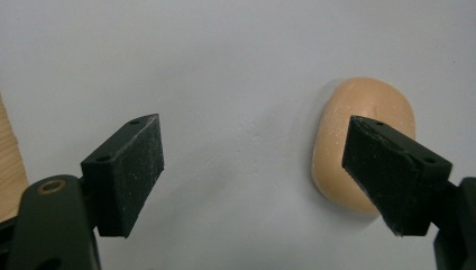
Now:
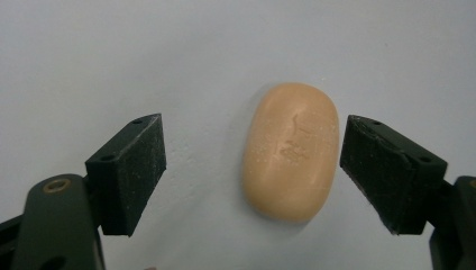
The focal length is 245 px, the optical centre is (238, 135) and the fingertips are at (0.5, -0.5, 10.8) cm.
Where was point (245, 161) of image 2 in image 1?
[318, 144]
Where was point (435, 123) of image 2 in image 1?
out of view
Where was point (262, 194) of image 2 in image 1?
[338, 178]
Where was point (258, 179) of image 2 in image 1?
[336, 161]
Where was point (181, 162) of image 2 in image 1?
[246, 138]
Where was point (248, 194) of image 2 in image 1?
[322, 177]
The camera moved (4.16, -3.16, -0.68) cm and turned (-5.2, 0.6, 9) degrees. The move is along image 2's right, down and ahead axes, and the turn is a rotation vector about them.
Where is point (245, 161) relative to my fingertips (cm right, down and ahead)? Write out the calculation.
Same point in image 1: (318, 144)
Lens distortion: small
With the camera's turn undone = (318, 144) rotated by (5.2, -0.6, -9) degrees = (314, 109)
Shift in x = 314 - 245 = 69 px
Pixels from centre = 314 - 238 = 76 px
Depth = (focal length · move right - pixels from centre · move ahead) / shift = (245 · 4.16 - 76 · (-0.68)) / 69 = (1019.2 - (-51.68)) / 69 = 1070.88 / 69 = 15.5 cm
Right of the camera = (x - centre x) · depth / focal length = (245 - 238) · 15.5 / 245 = 0.4 cm
Down from the camera = (y - centre y) · depth / focal length = (161 - 135) · 15.5 / 245 = 1.6 cm
From the fingertips = (right, down, depth) - fingertips = (0.4, 1.6, 15.5) - (0.5, -0.5, 10.8) = (-0.1, 2.1, 4.7) cm
Would closing now pinch that exact spot? no
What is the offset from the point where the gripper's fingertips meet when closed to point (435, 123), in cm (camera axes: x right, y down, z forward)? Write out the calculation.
Same point in image 1: out of view, so can't triangulate
Depth ≈ 18.8 cm
Right of the camera ≈ 15.3 cm
Down from the camera ≈ -0.9 cm
From the fingertips = (right, down, depth) - fingertips = (15.3, -0.9, 18.8) - (0.5, -0.5, 10.8) = (14.8, -0.4, 8.0) cm
Would closing now pinch that exact spot? no
